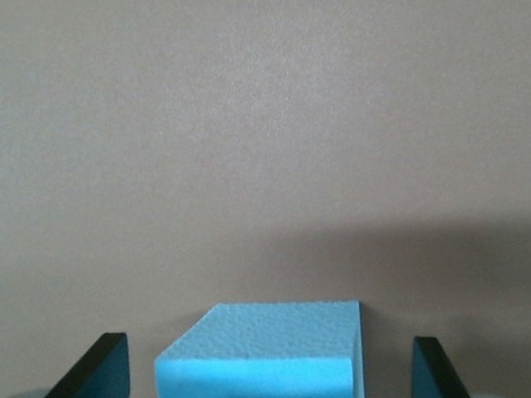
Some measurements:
The lateral offset of the blue block from the gripper fingertips is 2 mm left.
The z-distance from the camera to the blue block is 128 mm.
